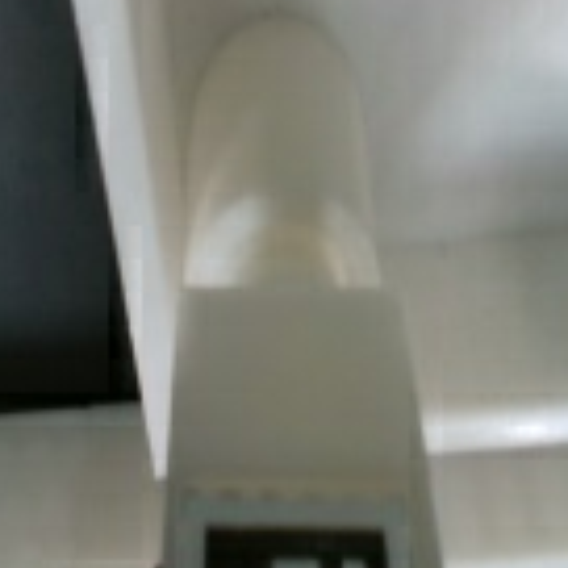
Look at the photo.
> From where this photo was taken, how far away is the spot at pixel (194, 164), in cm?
I'd estimate 11 centimeters.
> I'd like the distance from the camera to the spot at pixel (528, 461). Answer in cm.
Roughly 16 centimeters from the viewpoint.
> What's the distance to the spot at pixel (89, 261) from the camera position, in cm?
Close to 15 centimeters.
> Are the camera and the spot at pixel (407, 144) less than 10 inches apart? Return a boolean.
True
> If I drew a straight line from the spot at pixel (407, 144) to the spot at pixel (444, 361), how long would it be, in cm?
Roughly 3 centimeters in a straight line.
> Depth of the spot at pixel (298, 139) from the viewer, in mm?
Close to 95 millimeters.
